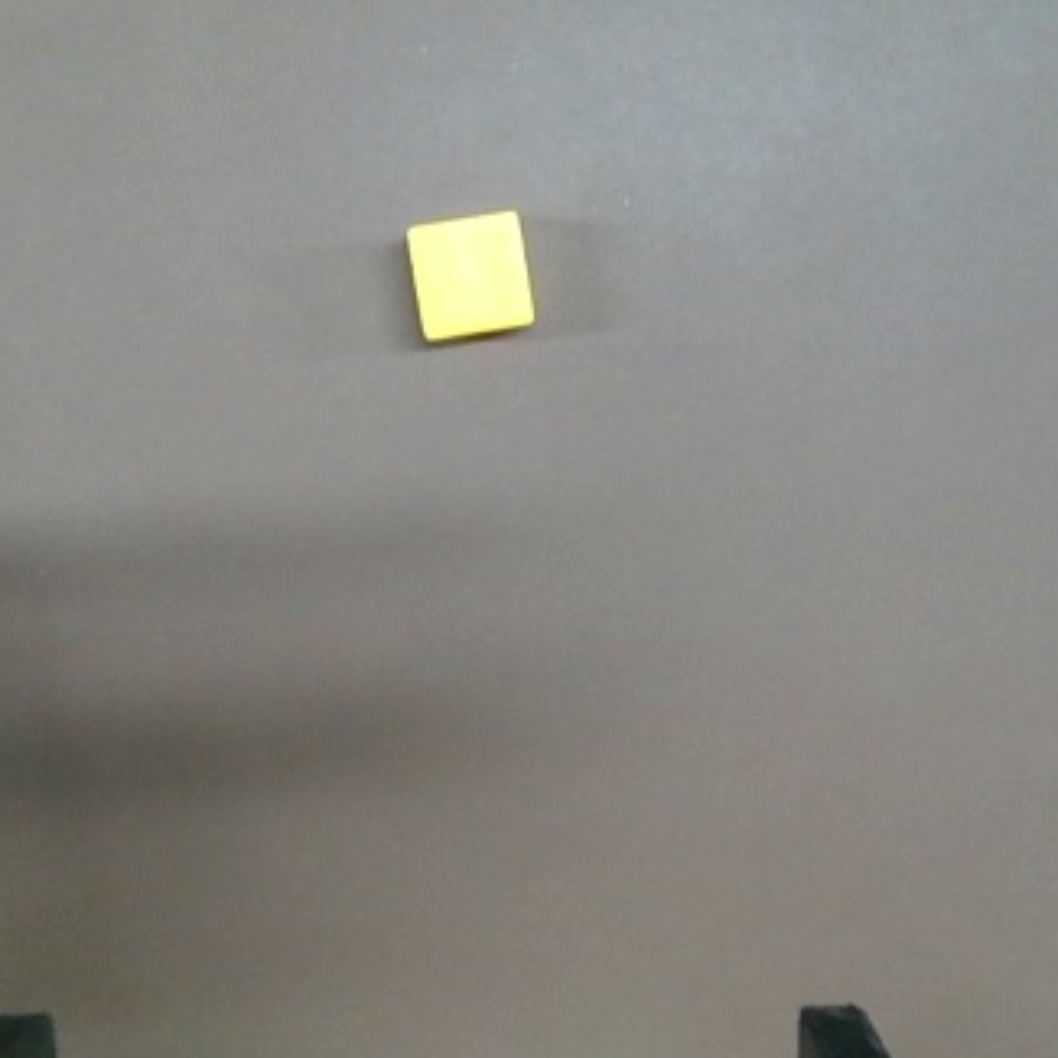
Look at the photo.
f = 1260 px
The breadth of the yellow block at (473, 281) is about 5 centimeters.
